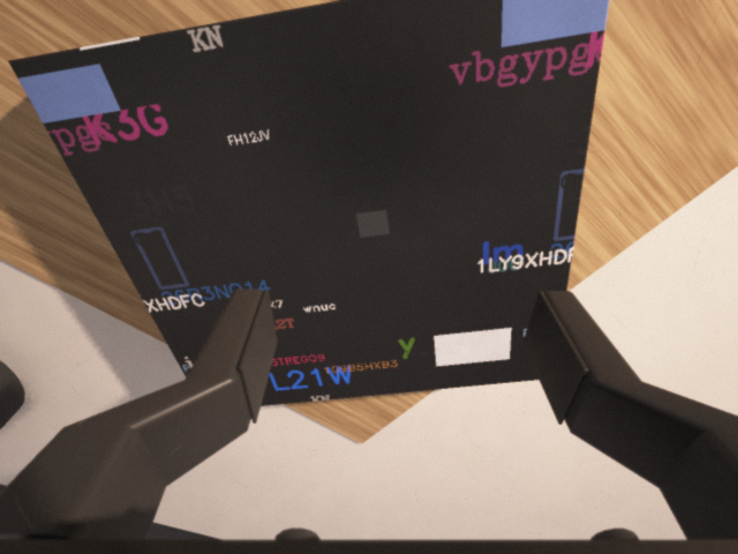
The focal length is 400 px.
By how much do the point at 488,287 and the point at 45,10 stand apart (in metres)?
0.23

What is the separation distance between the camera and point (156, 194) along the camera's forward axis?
6.83 inches

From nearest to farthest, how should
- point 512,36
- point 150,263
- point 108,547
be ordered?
point 108,547
point 512,36
point 150,263

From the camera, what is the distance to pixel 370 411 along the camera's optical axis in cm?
31.5

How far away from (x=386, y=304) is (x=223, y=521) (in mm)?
355

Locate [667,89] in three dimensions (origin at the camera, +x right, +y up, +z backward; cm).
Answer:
(14.0, 8.8, -18.8)

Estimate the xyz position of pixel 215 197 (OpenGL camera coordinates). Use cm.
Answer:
(-6.7, 3.4, -17.4)

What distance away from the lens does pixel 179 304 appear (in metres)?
0.21

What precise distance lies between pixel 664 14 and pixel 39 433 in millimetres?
499

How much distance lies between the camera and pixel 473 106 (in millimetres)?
153

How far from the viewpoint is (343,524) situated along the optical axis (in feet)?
1.36

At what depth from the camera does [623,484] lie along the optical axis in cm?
37.1

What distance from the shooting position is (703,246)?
236 millimetres

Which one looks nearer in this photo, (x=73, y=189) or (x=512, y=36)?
(x=512, y=36)

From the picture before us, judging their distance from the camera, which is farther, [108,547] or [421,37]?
[421,37]

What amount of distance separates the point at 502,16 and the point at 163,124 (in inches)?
5.16

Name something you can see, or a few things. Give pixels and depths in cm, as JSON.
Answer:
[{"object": "box", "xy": [341, 179], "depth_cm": 16.9}]

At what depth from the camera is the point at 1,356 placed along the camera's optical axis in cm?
28.9
